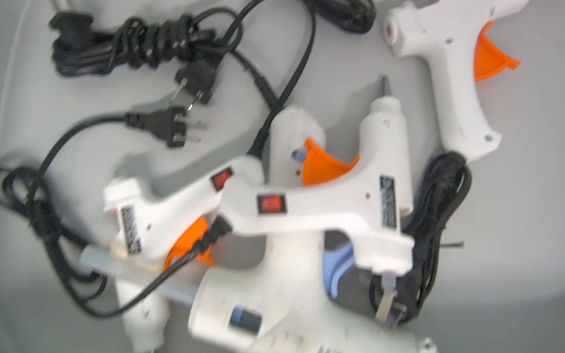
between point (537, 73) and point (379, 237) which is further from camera Ranking point (537, 73) and point (379, 237) by depth, the farther comes out as point (537, 73).
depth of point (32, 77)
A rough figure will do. Point (32, 77) sits 241 mm from the camera.
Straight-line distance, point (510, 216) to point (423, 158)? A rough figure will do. Between point (510, 216) and point (423, 158), the distance is 65 mm.
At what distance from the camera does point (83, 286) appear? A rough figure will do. The camera sees point (83, 286) at a depth of 217 mm.
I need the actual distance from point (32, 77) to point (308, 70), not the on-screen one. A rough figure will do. distance from point (32, 77) to point (308, 70) is roughly 205 mm
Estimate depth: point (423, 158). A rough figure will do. The distance between the lens and point (423, 158) is 236 mm.
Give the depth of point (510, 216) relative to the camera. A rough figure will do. Measured from the camera, point (510, 216) is 230 mm away.
